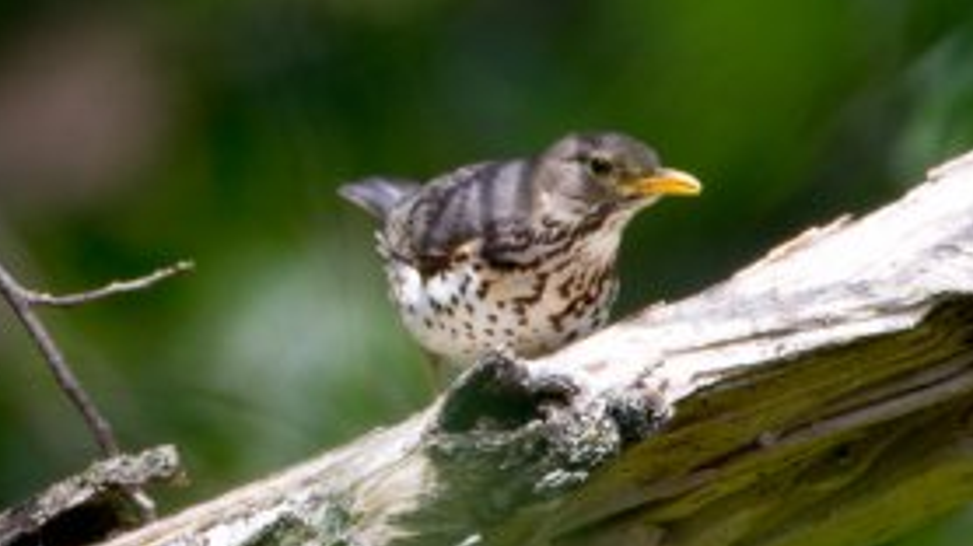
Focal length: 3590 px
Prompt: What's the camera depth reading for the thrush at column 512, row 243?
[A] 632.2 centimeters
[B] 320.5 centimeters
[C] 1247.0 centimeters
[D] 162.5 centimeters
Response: [D] 162.5 centimeters

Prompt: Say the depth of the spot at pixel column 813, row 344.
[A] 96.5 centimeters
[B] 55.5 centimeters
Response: [A] 96.5 centimeters

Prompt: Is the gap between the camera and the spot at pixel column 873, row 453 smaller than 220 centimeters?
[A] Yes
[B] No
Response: [A] Yes

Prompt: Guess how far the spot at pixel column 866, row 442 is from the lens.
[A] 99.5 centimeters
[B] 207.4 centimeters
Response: [A] 99.5 centimeters

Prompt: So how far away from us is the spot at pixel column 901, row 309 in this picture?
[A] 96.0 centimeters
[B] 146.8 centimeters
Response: [A] 96.0 centimeters

